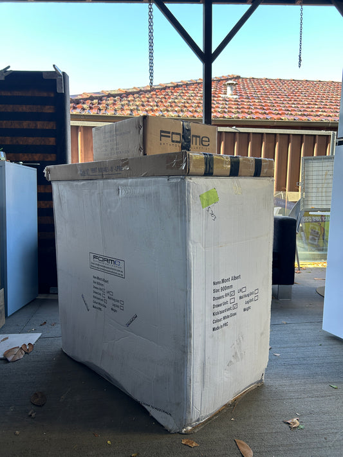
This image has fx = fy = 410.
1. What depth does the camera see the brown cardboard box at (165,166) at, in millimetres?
Roughly 1335 millimetres
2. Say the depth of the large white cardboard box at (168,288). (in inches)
Roughly 54.6 inches
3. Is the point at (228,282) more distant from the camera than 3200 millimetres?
No
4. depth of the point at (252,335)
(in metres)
Roughly 1.623 metres
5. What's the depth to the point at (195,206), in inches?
Roughly 52.1 inches
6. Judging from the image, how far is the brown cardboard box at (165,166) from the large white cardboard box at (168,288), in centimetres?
Roughly 41.0 centimetres
